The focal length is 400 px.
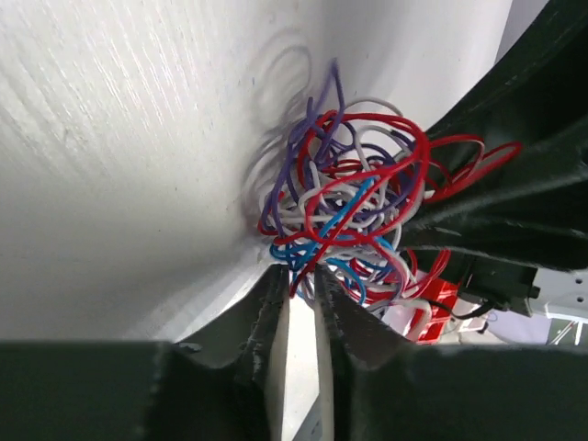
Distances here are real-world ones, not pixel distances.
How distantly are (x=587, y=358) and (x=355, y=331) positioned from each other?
0.177ft

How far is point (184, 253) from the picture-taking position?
11.6 centimetres

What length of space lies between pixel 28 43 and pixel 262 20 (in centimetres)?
6.2

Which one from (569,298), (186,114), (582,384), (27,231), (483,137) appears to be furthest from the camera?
(569,298)

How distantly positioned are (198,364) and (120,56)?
0.064 m

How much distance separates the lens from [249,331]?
0.084 metres

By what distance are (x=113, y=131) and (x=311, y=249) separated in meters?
0.081

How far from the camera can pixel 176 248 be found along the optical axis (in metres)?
0.113

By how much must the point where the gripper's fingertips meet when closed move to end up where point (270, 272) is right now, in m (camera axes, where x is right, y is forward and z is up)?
(-0.011, -0.018, 0.003)

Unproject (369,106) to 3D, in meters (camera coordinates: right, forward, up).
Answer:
(0.039, 0.202, 0.058)

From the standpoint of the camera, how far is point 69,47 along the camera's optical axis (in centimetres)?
6.9

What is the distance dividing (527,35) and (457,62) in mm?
222

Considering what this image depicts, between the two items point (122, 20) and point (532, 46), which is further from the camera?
point (532, 46)

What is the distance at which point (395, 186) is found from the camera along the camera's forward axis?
15.6 centimetres

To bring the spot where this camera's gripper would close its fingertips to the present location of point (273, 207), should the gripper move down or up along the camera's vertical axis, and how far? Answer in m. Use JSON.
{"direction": "up", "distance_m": 0.024}

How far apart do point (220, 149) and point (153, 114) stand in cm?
2.6

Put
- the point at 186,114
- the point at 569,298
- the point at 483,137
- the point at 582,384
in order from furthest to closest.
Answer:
the point at 569,298 → the point at 483,137 → the point at 186,114 → the point at 582,384

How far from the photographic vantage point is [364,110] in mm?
198

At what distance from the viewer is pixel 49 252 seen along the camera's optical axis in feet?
0.261

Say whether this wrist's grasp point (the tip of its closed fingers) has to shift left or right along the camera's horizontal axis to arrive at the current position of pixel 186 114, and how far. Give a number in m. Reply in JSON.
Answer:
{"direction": "left", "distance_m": 0.029}

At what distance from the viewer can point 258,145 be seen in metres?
0.129

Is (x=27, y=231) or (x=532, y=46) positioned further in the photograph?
(x=532, y=46)

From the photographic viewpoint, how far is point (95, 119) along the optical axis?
0.255 feet

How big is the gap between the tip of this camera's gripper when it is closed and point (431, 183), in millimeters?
73

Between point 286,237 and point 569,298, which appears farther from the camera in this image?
point 569,298

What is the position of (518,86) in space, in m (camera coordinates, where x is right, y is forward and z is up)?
(0.082, 0.143, 0.049)

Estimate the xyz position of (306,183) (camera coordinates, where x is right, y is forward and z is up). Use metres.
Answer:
(0.005, 0.147, 0.014)
